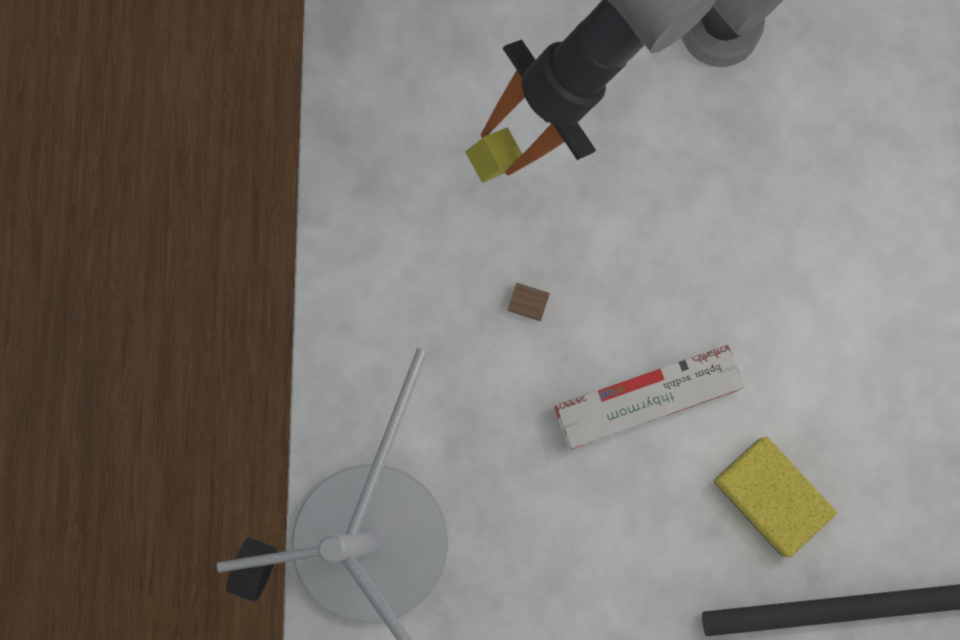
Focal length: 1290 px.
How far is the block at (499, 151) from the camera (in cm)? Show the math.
Physical span ~ 4.5 cm
Opposite edges: (473, 166), (515, 142)
Span in the image = sqrt((515 - 473)**2 + (166 - 142)**2) = 48 px
Distance from the camera = focal length * physical span / span in the image = 1290 * 4.5 / 48 = 120.9 cm
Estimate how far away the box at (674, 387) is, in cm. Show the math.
Physical span ~ 19.0 cm
Opposite edges: (561, 428), (736, 366)
Span in the image = sqrt((736 - 561)**2 + (428 - 366)**2) = 186 px
Distance from the camera = focal length * physical span / span in the image = 1290 * 19.0 / 186 = 131.8 cm
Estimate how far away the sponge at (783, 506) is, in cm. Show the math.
Physical span ~ 10.6 cm
Opposite edges: (738, 457), (811, 536)
Span in the image = sqrt((811 - 738)**2 + (536 - 457)**2) = 108 px
Distance from the camera = focal length * physical span / span in the image = 1290 * 10.6 / 108 = 126.6 cm
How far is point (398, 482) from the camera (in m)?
1.316
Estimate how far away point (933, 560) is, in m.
1.314
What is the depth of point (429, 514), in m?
1.311
